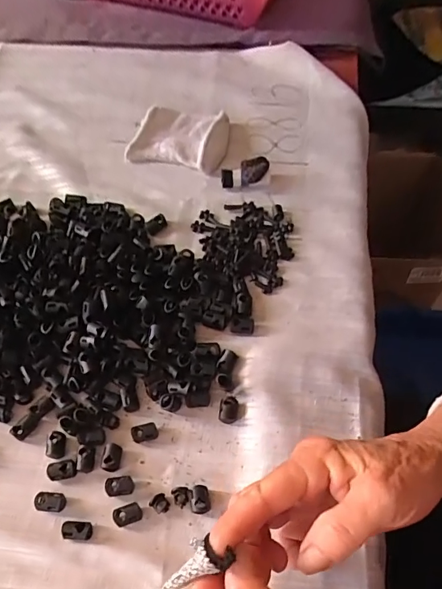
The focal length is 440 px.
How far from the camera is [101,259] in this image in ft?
1.313

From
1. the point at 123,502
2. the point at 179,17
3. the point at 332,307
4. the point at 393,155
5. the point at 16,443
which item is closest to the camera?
the point at 123,502

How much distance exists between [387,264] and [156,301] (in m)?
0.411

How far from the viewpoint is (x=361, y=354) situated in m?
0.344

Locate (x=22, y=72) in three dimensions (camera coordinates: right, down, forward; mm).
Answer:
(-225, -236, 588)

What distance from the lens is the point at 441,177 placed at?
2.491ft

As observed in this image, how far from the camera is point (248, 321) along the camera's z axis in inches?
14.33

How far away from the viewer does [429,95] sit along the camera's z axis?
0.677m

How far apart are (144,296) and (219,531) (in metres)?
0.222

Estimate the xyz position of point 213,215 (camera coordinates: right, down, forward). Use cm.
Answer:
(-0.7, -6.6, 44.5)

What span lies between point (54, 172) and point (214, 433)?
0.321 meters

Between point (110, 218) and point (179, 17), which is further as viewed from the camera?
point (179, 17)

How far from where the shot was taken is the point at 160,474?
0.989 feet

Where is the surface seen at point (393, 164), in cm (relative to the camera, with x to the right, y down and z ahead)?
(26.3, -18.0, 74.1)

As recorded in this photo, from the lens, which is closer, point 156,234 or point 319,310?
point 319,310

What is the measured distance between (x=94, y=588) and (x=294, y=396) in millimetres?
199

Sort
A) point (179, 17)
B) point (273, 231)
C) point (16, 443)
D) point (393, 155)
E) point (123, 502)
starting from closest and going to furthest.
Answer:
1. point (123, 502)
2. point (16, 443)
3. point (273, 231)
4. point (179, 17)
5. point (393, 155)

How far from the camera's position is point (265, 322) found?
370 mm

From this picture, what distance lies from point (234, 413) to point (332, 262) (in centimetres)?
16.1

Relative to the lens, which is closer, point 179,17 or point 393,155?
point 179,17

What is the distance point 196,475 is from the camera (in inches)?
11.84

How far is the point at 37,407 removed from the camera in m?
0.329

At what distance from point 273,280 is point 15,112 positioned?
0.352m
